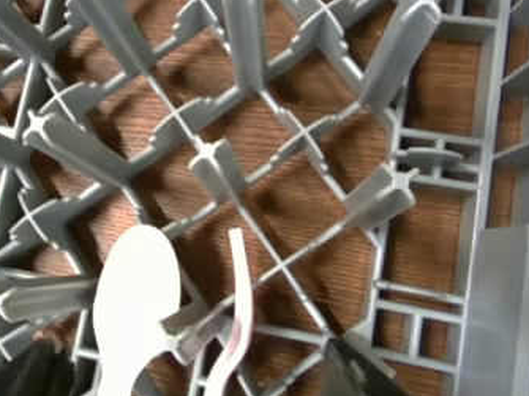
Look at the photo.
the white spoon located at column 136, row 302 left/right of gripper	Left
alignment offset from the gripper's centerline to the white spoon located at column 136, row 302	Left 0.022 m, down 0.053 m
